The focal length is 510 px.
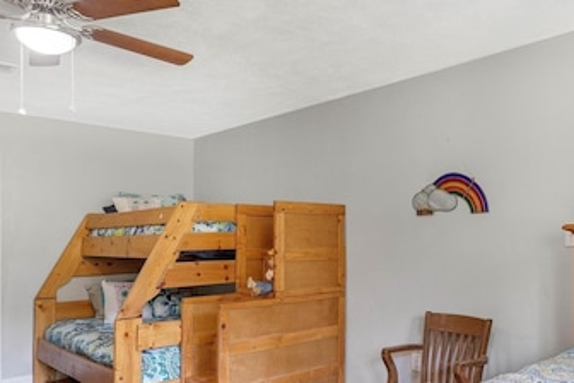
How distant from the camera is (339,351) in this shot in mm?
4008

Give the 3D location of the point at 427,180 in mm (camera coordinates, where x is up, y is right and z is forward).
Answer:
(76, 982, 3432)

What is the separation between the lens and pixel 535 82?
280cm

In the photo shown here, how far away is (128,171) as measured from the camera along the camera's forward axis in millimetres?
5721

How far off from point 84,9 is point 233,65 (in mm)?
1399

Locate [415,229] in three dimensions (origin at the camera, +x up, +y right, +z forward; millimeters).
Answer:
(-272, 915, 3493)

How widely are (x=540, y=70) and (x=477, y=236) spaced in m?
1.06

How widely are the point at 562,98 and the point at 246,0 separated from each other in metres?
1.75

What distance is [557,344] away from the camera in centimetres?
257

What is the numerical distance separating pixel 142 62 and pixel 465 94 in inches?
82.3

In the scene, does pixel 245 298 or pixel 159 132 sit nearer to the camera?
pixel 245 298

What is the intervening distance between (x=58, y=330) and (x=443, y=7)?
4166 mm

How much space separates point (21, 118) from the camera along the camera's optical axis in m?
5.20

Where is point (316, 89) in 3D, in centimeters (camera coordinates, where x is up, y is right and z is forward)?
(78, 25, 401)

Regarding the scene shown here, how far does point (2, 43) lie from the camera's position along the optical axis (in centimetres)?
338

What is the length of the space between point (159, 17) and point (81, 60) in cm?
105

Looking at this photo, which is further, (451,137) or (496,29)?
(451,137)

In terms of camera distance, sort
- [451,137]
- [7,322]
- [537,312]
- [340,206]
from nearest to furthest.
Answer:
[537,312], [451,137], [340,206], [7,322]

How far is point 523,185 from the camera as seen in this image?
282cm

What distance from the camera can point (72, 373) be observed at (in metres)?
4.41

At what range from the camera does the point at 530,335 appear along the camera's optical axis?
8.89ft

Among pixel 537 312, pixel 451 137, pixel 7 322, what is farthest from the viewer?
pixel 7 322

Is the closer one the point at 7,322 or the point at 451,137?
the point at 451,137
